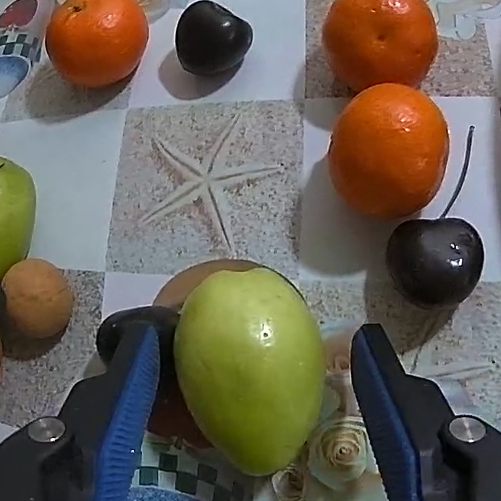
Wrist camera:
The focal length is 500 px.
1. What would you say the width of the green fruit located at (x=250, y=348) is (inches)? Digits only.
1.4
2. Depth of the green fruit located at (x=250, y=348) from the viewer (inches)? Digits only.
4.3
